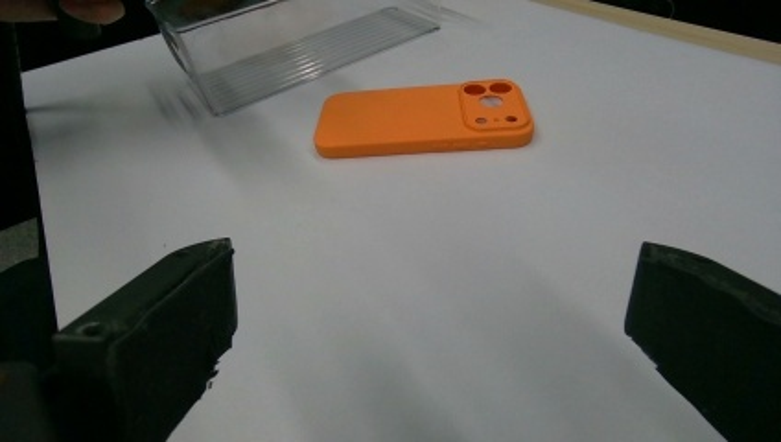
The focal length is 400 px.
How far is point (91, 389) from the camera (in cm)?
5.1
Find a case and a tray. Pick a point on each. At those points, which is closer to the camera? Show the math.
Case: at (424, 116), depth: about 28.8 cm
Tray: at (295, 43), depth: about 43.6 cm
Compare the depths: 28.8 < 43.6
Answer: case
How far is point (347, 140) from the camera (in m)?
0.280
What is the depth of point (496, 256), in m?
0.210
